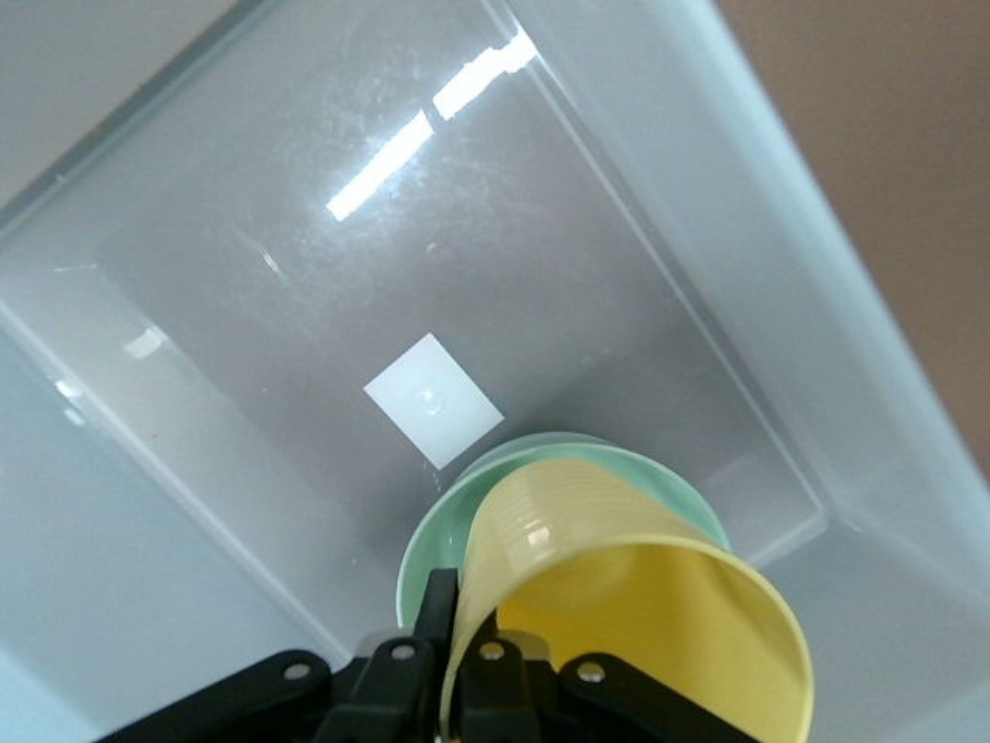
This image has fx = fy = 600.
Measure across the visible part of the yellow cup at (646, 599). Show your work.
Physical span ~ 7.4 cm
Opposite edges: (461, 592), (786, 606)
Span in the image = sqrt((786 - 461)**2 + (606 - 592)**2) = 325 px
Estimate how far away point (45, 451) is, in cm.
21.1
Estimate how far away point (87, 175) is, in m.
0.210
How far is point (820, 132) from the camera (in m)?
0.217
